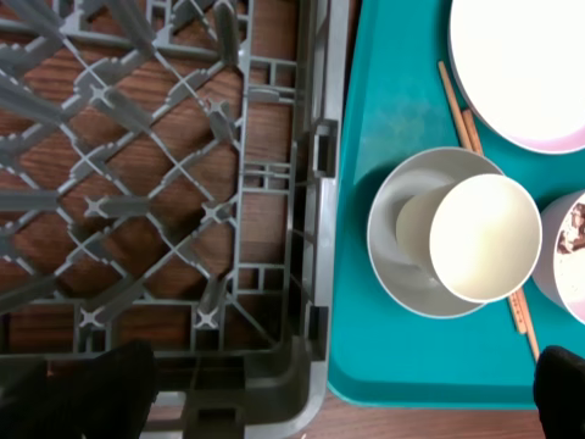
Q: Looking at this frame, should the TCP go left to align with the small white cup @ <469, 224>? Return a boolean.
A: false
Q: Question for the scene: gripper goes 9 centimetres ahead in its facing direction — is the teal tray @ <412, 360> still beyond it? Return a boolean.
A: true
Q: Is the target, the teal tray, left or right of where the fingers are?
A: right
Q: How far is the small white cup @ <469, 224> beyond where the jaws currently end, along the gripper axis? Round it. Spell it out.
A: fourteen centimetres
